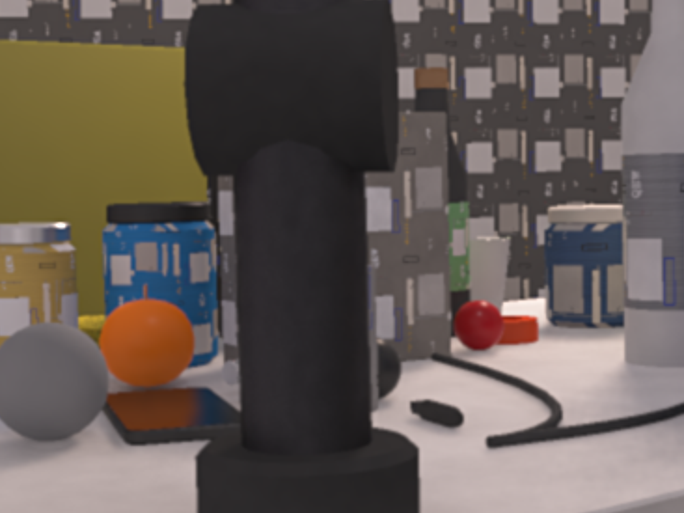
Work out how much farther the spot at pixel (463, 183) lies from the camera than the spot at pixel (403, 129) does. Around 6 in deeper.
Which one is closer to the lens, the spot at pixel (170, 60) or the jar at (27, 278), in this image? It's the jar at (27, 278).
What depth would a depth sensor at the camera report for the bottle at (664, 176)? Estimated at 38 in.
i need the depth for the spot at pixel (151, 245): Roughly 40 in from the viewpoint.
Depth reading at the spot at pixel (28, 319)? 40 in or so.
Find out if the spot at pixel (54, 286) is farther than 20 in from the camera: yes
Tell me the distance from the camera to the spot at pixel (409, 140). It's 41 in away.
